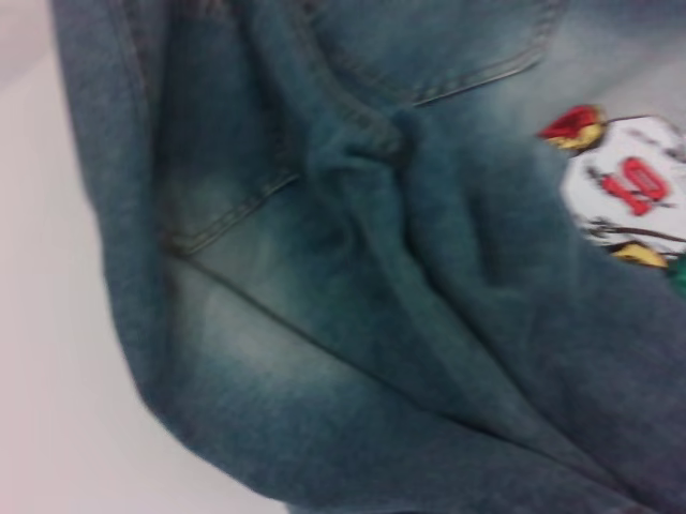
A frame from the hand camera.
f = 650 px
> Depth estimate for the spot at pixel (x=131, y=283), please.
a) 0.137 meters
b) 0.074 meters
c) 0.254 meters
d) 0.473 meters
c
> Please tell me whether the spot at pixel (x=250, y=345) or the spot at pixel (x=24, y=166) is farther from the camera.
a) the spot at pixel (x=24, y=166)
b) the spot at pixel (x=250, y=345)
a
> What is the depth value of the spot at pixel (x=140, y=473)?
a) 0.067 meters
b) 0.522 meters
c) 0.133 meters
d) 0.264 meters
d
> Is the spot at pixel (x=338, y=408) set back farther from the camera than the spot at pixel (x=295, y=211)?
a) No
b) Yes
a
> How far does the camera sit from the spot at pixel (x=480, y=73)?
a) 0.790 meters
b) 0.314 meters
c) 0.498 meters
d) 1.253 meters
b
